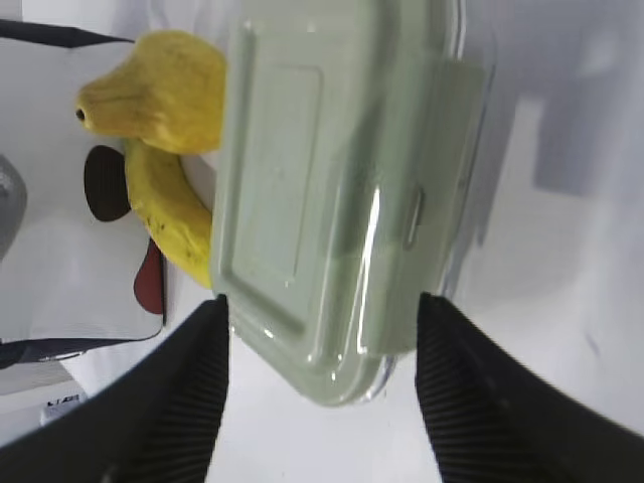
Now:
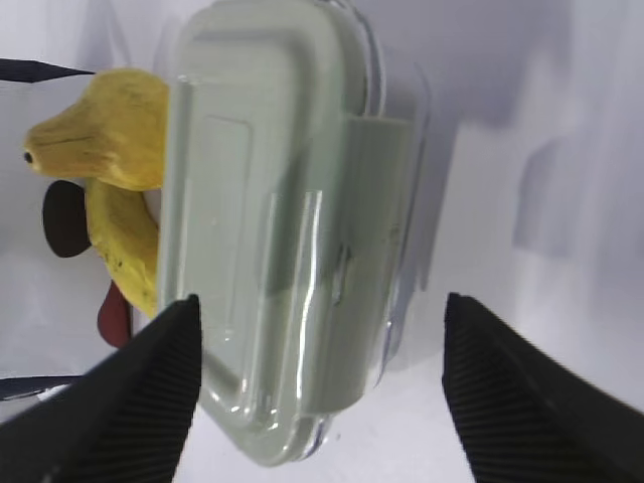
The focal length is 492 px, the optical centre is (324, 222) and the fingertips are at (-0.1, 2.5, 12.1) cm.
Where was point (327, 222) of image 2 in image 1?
[403, 168]
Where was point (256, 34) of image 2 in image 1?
out of view
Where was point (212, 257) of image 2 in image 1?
[277, 209]
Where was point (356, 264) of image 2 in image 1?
[428, 211]
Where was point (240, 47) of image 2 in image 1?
out of view
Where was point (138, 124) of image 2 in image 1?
[185, 84]
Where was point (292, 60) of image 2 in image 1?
[371, 1]
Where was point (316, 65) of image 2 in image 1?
[399, 5]
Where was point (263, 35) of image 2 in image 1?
out of view
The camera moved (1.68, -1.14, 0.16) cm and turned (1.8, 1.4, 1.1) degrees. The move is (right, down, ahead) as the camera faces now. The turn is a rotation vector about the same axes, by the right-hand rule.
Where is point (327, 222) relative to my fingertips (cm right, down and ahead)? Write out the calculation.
In image 1: (403, 168)
Lens distortion: small
Without the rotation = (403, 168) rotated by (-1.8, -1.4, -1.1) degrees = (390, 182)
Disparity in x = 390 - 327 = 63 px
Pixels from centre = 390 - 324 = 66 px
Depth = (focal length * move right - pixels from centre * move ahead) / disparity = (492 * 1.68 - 66 * 0.16) / 63 = (826.56 - 10.56) / 63 = 816 / 63 = 13.0 cm
Right of the camera = (x - centre x) * depth / focal length = (327 - 324) * 13.0 / 492 = 0.1 cm
Down from the camera = (y - centre y) * depth / focal length = (222 - 222) * 13.0 / 492 = 0.0 cm
From the fingertips = (right, down, depth) - fingertips = (0.1, 0.0, 13.0) - (-0.1, 2.5, 12.1) = (0.2, -2.5, 0.9) cm
Is that point where the fingertips would close? no
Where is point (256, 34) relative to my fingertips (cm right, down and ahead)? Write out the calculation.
In image 1: out of view, so can't triangulate
Depth by eye ≈ 14.2 cm
Right of the camera = (x - centre x) * depth / focal length = (256 - 324) * 14.2 / 492 = -2.0 cm
Down from the camera = (y - centre y) * depth / focal length = (34 - 222) * 14.2 / 492 = -5.4 cm
From the fingertips = (right, down, depth) - fingertips = (-2.0, -5.4, 14.2) - (-0.1, 2.5, 12.1) = (-1.9, -7.9, 2.1) cm
Is that point where the fingertips would close? no
